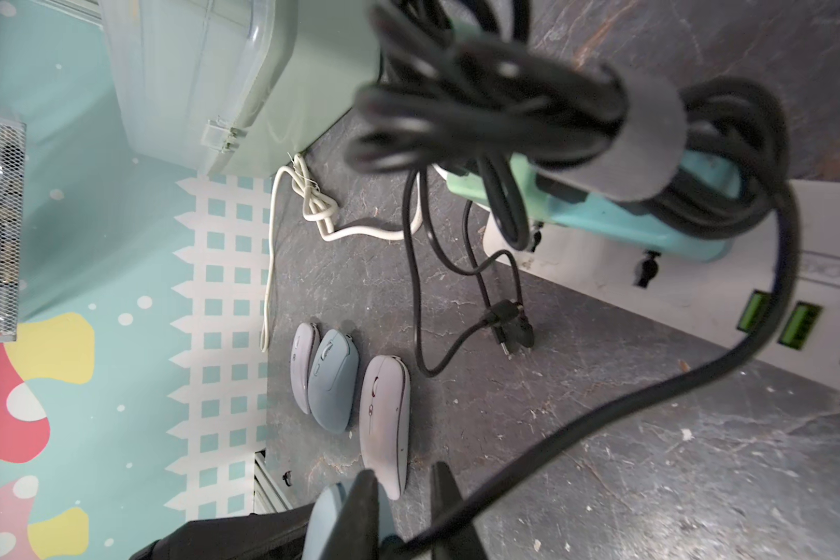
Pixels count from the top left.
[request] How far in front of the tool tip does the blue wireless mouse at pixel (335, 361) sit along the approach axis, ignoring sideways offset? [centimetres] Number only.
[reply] 23.3
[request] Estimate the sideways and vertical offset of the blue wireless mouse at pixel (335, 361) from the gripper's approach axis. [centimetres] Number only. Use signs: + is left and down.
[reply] +7.1, +12.4
